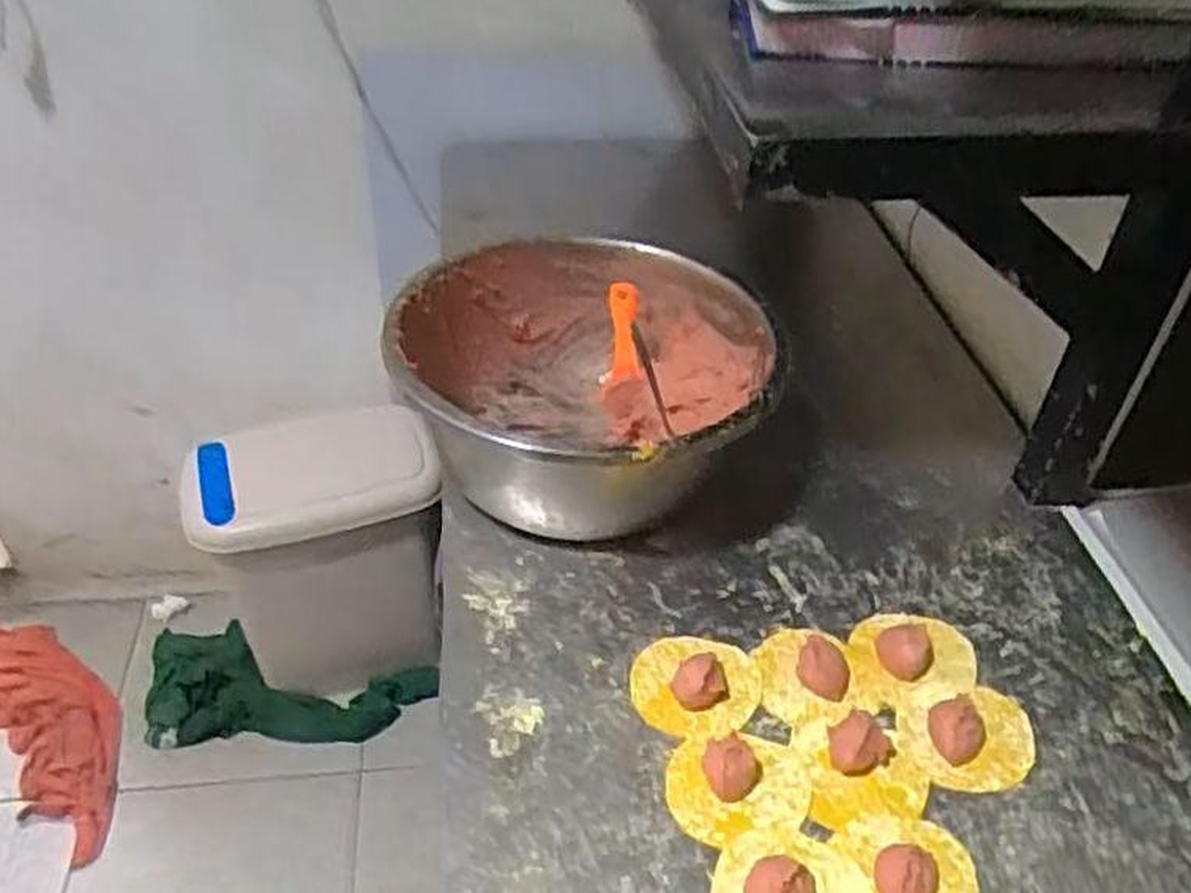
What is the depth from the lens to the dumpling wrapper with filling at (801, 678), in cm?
62.8
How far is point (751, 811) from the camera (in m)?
0.553
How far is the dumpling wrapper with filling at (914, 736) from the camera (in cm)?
59.7
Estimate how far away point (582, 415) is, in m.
0.684
